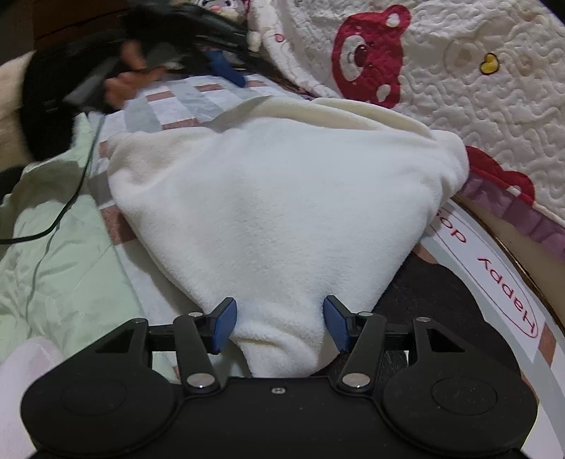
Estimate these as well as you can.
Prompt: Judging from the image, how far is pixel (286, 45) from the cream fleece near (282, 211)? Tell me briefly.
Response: Around 720 millimetres, point to point.

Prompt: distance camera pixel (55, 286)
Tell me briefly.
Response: Approximately 179 millimetres.

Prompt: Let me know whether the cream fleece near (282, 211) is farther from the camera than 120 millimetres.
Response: yes

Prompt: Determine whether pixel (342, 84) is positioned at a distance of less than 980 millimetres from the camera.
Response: yes

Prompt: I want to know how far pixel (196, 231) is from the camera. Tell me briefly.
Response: I'd estimate 185 millimetres.

